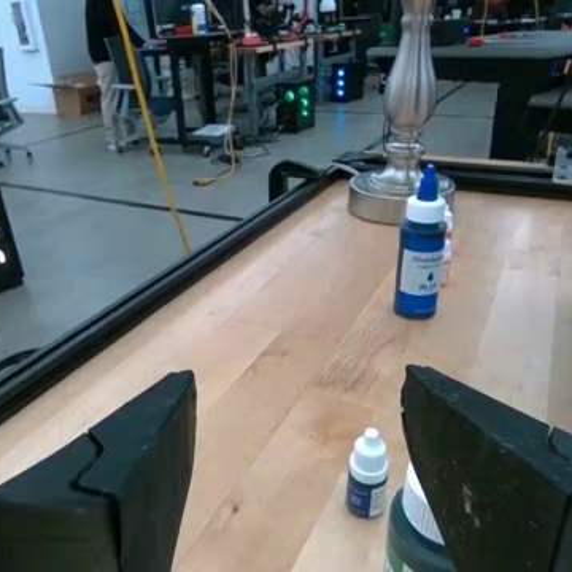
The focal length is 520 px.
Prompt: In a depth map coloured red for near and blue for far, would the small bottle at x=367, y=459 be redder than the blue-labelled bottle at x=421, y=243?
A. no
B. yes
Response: B.

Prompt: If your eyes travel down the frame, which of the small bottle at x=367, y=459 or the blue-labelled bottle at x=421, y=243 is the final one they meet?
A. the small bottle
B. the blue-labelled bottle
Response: A.

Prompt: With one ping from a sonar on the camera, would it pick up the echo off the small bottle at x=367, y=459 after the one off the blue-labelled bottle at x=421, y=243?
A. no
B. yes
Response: A.

